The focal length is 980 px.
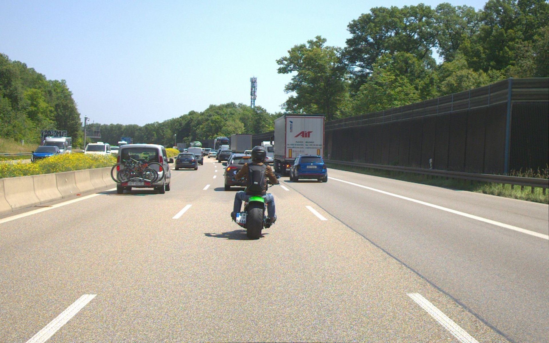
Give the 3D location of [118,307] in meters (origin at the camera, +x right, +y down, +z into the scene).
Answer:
(-1.51, 1.35, 9.59)

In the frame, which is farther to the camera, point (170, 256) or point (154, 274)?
point (170, 256)

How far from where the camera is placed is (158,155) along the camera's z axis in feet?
114

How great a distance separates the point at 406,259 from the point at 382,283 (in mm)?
2769

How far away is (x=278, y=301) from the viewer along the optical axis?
32.7ft

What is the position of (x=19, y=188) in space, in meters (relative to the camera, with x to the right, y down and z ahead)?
(-6.51, 0.53, 25.19)

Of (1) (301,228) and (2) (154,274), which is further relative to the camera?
(1) (301,228)

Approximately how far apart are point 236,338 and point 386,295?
303cm

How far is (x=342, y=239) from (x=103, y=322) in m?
9.14

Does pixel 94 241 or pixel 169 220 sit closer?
pixel 94 241

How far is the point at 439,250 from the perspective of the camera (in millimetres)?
15606

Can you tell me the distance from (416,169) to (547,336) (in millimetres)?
52171

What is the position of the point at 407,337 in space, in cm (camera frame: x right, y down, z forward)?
(112, 141, 815)

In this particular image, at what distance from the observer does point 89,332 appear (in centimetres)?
818

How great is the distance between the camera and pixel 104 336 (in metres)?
8.07

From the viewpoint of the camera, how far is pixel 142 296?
10.3 m

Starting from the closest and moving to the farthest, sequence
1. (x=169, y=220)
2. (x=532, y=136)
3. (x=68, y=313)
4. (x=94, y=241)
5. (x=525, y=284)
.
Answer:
(x=68, y=313) → (x=525, y=284) → (x=94, y=241) → (x=169, y=220) → (x=532, y=136)

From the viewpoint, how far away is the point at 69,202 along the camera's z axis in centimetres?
2850

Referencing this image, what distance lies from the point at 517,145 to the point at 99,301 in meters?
35.1

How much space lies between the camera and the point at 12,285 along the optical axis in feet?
36.0

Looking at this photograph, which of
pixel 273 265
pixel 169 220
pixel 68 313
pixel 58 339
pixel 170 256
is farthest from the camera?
pixel 169 220

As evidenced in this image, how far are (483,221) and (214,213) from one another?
6431 mm

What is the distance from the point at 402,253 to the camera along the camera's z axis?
15.0 metres
